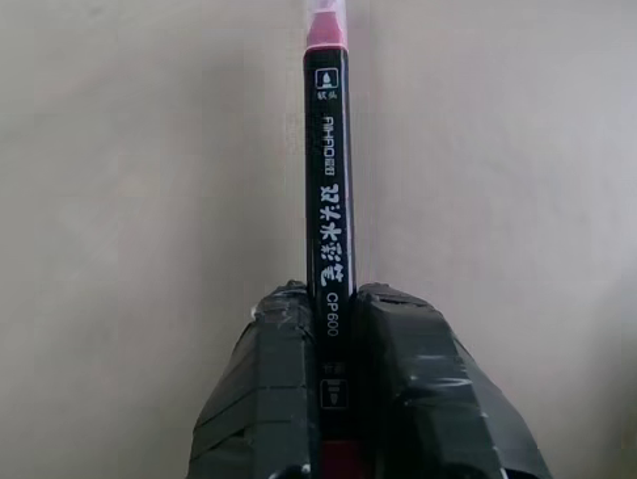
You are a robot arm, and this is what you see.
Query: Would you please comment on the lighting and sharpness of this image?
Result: The lighting is rather dim and the image is a little soft, though the larger lettering is still readable.
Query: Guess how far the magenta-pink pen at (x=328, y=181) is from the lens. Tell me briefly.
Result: 9.6 centimeters, roughly.
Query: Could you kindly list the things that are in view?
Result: A black and pink marker pen, two black gripper fingers and a plain pale surface are in view.
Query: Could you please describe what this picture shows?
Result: A gripper with two black, tape-wrapped fingers is holding a slim black pen with pink at its tip and white lettering along its barrel, against a plain greyish-beige surface.
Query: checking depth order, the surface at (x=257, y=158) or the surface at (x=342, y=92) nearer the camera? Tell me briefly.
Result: Looks like the surface at (x=342, y=92).
